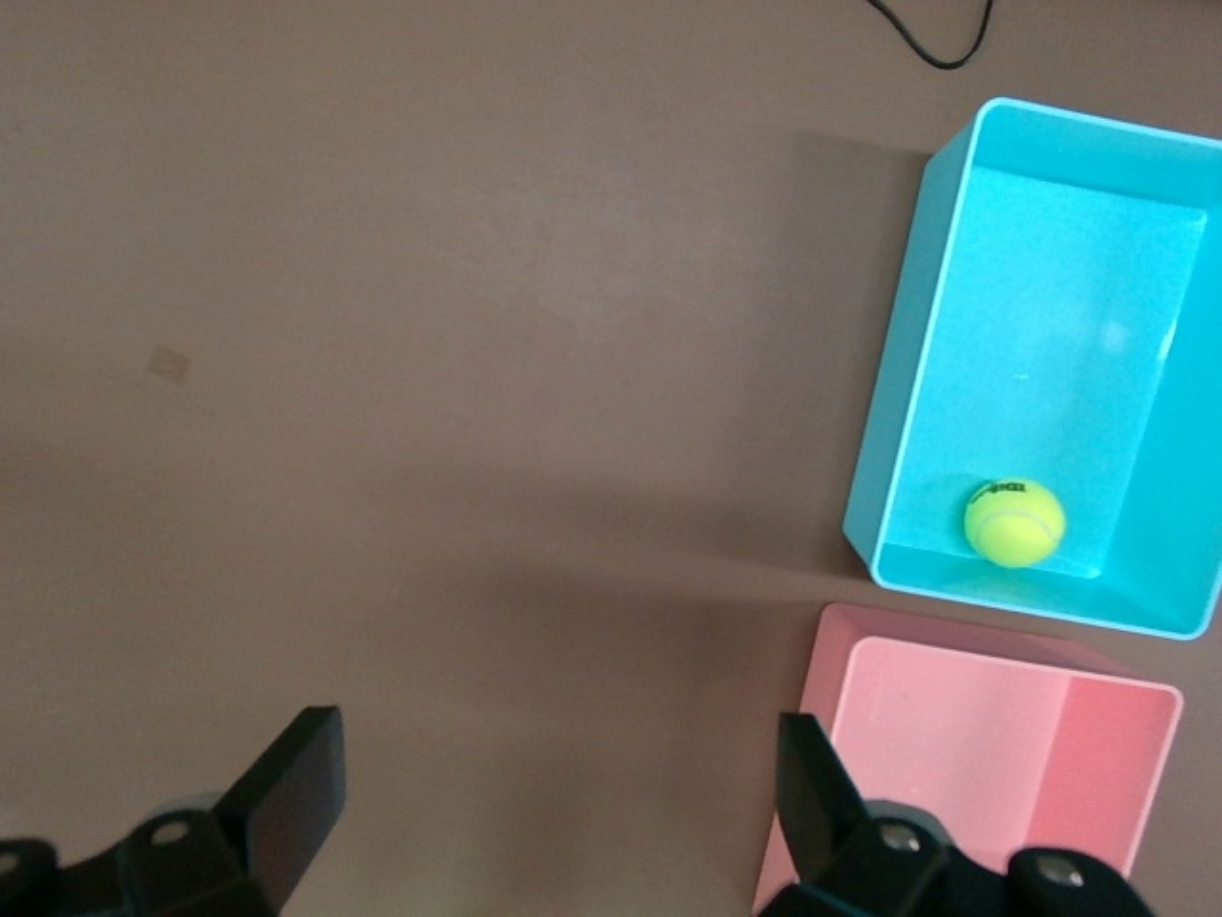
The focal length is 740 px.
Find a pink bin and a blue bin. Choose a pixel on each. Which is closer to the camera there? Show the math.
Pink bin: pixel (993, 738), depth: about 62.0 cm
Blue bin: pixel (896, 411), depth: about 51.2 cm
Compare the depths: 51.2 < 62.0
Closer to the camera: blue bin
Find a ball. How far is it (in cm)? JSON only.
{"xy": [1011, 522], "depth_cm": 53.9}
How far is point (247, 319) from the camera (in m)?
0.571
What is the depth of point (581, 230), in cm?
56.0
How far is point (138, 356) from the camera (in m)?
0.576
